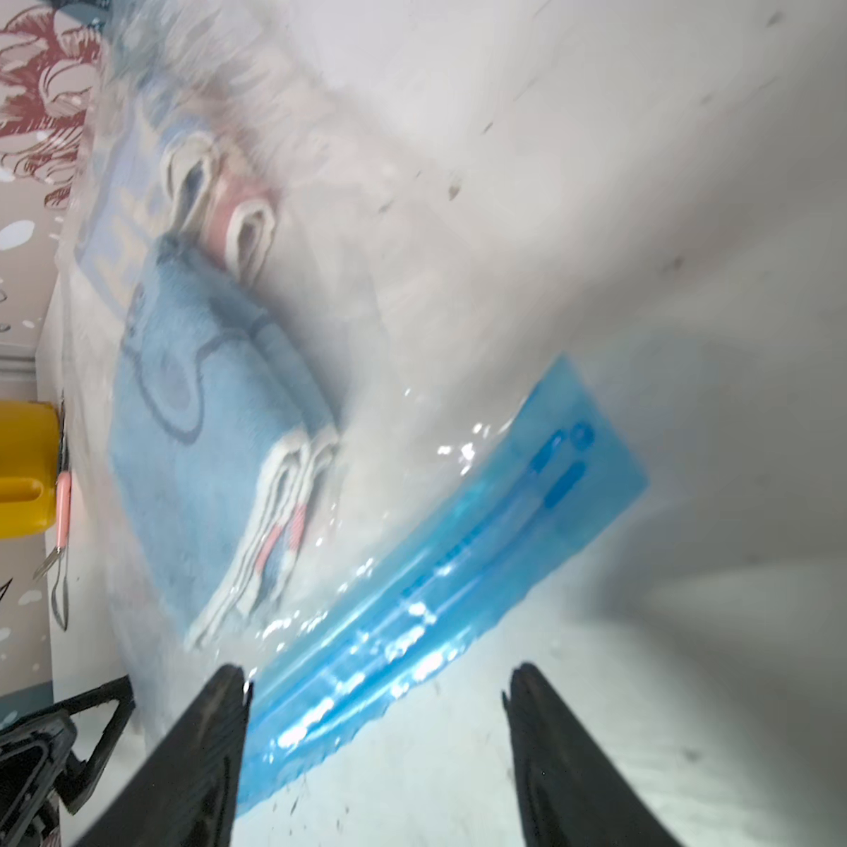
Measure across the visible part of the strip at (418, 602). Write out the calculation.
Real size ≈ 3.7 cm
Edge pixels: (379, 562), (465, 650)
Size in the image = √((465 − 379)² + (650 − 562)²) = 123 px
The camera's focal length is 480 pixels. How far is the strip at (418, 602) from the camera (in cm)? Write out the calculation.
Depth = focal length × real size ÷ size in the image = 480 × 3.7 ÷ 123 = 14.4 cm
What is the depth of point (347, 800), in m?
0.174
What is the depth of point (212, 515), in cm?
19.5
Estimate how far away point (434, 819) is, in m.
0.144
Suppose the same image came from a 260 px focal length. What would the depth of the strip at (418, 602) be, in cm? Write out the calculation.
Depth = focal length × real size ÷ size in the image = 260 × 3.7 ÷ 123 = 7.8 cm
